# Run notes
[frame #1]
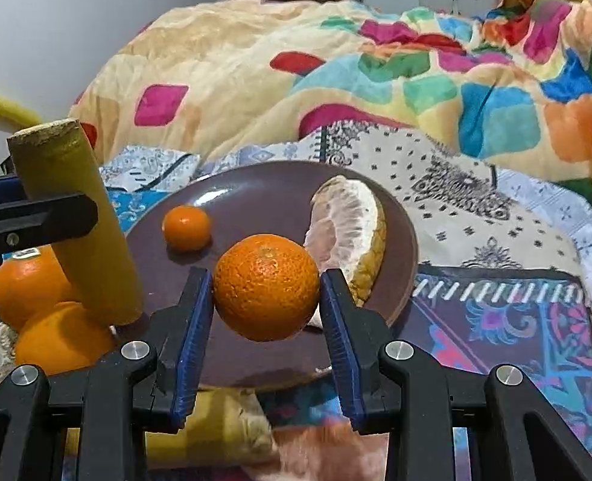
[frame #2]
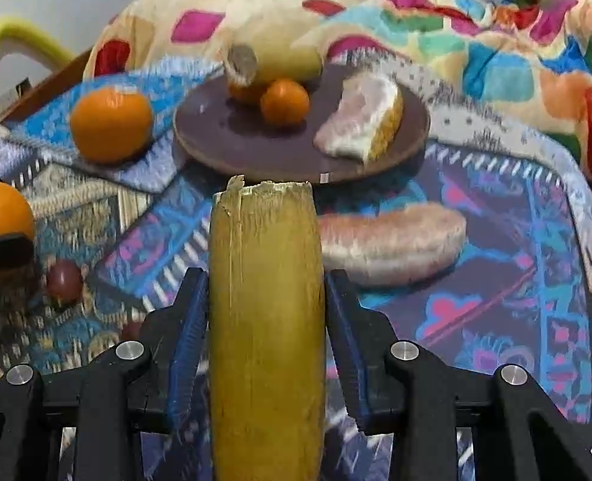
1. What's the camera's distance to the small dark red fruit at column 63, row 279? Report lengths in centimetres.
About 16.6 cm
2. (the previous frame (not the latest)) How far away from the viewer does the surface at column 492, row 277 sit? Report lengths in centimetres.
About 20.8 cm
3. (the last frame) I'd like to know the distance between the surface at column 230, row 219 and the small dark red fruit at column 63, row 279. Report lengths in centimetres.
About 11.6 cm
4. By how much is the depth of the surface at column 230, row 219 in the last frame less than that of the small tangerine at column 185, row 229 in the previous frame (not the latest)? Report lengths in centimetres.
12.8 cm
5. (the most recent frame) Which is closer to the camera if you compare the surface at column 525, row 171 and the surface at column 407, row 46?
The surface at column 525, row 171
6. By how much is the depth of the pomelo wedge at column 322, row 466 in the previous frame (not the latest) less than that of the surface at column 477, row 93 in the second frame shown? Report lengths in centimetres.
32.7 cm
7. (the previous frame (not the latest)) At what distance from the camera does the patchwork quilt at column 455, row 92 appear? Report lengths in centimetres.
About 43.0 cm
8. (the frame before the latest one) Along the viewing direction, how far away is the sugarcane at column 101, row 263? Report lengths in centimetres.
About 15.2 cm
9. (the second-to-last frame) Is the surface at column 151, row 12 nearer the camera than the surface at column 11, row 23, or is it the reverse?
The surface at column 11, row 23
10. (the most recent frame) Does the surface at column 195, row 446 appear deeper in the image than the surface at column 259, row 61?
No
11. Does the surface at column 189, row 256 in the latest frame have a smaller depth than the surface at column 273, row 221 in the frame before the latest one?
Yes
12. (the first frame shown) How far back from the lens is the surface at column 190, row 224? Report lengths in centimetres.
About 24.1 cm
